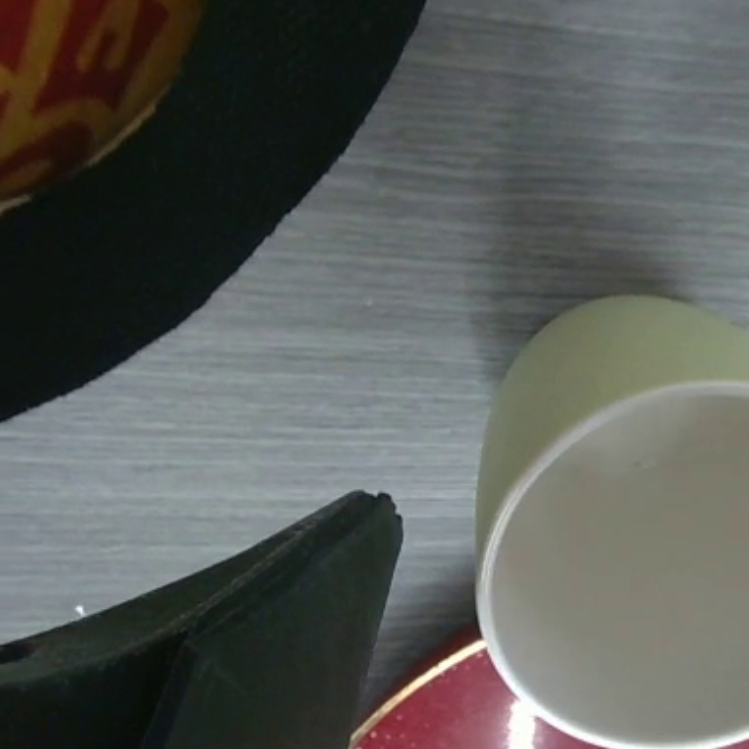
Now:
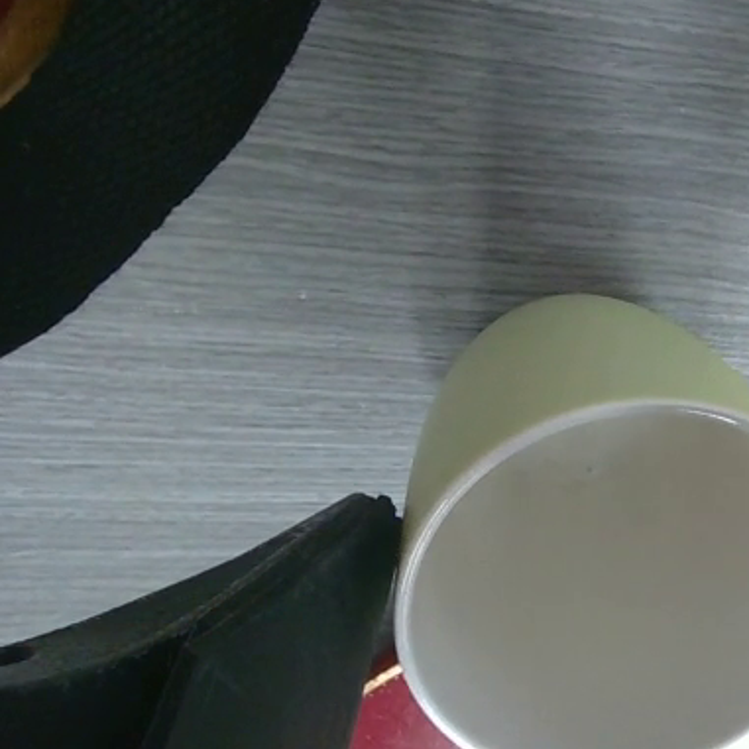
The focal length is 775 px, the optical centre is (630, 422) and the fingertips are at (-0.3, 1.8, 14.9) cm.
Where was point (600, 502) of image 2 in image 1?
[655, 486]
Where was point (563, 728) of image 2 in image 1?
[626, 693]
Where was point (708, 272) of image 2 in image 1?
out of view
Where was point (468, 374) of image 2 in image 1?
[528, 370]
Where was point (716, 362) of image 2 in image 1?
out of view
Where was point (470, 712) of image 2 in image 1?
[546, 683]
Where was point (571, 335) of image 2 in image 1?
[623, 331]
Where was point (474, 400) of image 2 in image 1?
[535, 393]
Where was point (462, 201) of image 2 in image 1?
[517, 210]
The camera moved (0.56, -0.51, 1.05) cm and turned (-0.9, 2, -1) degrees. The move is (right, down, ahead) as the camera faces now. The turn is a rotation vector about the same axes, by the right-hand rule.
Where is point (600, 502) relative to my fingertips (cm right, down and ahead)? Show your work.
Same point in image 1: (655, 486)
Lens distortion: small
Without the rotation = (655, 486) rotated by (0.9, -2, 1) degrees = (627, 474)
Disparity in y = 474 - 502 = -28 px
Pixels from centre = 474 - 422 = 52 px
Depth = (focal length * move down - pixels from centre * move ahead) / disparity = (775 * (-0.51) - 52 * 1.05) / (-28) = (-395.25 - 54.6) / (-28) = -449.85 / (-28) = 16.1 cm
Right of the camera = (x - centre x) * depth / focal length = (600 - 630) * 16.1 / 775 = -0.6 cm
Down from the camera = (y - centre y) * depth / focal length = (502 - 422) * 16.1 / 775 = 1.7 cm
Offset = (right, down, depth) - fingertips = (-0.6, 1.7, 16.1) - (-0.3, 1.8, 14.9) = (-0.3, -0.1, 1.2) cm
Is that point where the fingertips would close? maybe
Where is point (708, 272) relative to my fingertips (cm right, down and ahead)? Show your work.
Same point in image 1: out of view, so can't triangulate
Depth: about 21.7 cm
Right of the camera = (x - centre x) * depth / focal length = (708 - 630) * 21.7 / 775 = 2.2 cm
Down from the camera = (y - centre y) * depth / focal length = (272 - 422) * 21.7 / 775 = -4.2 cm
Offset = (right, down, depth) - fingertips = (2.2, -4.2, 21.7) - (-0.3, 1.8, 14.9) = (2.5, -6.0, 6.8) cm
Is that point where the fingertips would close? no
